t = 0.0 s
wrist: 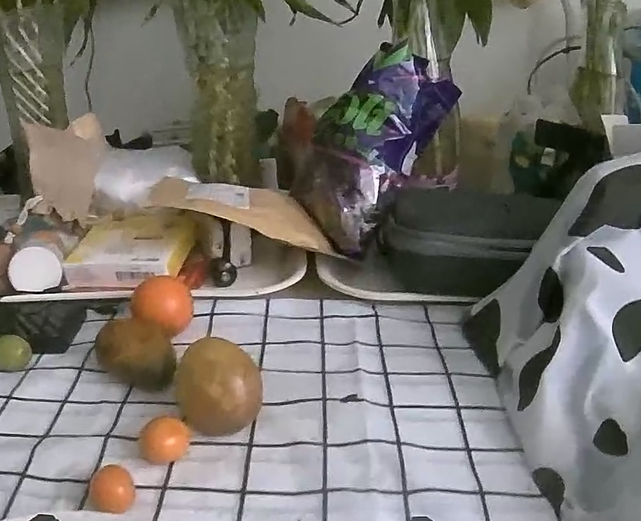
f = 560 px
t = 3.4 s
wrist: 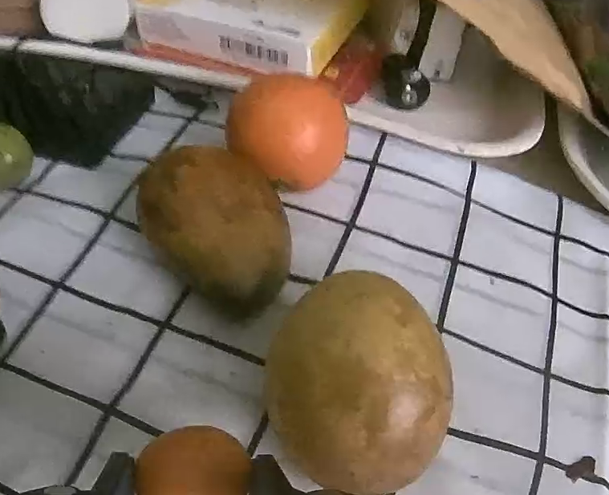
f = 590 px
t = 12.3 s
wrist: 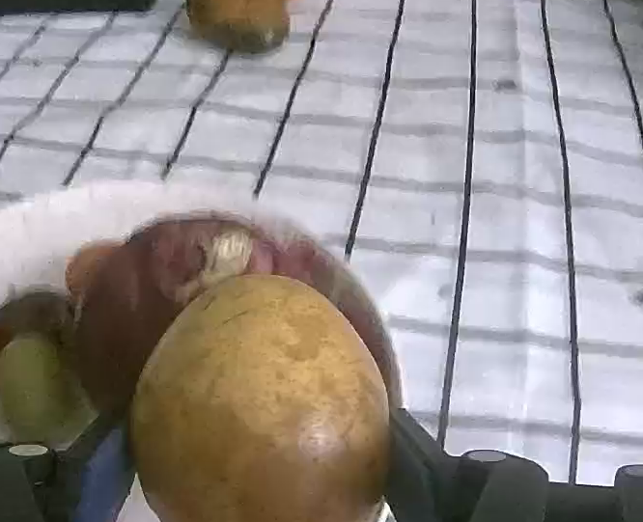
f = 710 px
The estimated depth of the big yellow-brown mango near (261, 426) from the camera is 109 mm.
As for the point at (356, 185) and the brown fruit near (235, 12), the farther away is the brown fruit near (235, 12).
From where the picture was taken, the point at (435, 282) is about 281 mm away.
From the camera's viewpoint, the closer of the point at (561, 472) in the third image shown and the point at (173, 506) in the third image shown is the point at (173, 506) in the third image shown.
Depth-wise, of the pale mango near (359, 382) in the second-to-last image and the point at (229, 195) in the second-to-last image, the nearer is the pale mango near (359, 382) in the second-to-last image.
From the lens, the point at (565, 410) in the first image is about 325 mm away.
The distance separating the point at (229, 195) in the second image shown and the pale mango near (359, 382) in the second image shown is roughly 87 mm.
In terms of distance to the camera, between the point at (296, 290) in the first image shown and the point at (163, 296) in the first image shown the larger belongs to the point at (296, 290) in the first image shown.
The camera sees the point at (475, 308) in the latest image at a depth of 271 mm.
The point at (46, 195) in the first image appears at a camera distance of 515 mm.
